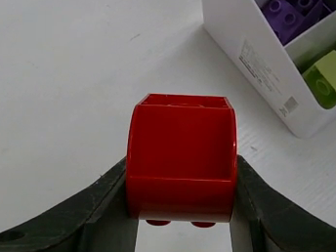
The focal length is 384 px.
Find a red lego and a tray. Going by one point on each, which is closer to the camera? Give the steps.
Red lego: at (179, 153), depth ≈ 11.9 cm
Tray: at (248, 48), depth ≈ 28.5 cm
Depths: 11.9 < 28.5
Closer to the camera: red lego
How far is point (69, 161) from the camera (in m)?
0.316
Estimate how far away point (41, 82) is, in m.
0.340
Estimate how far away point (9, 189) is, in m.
0.310
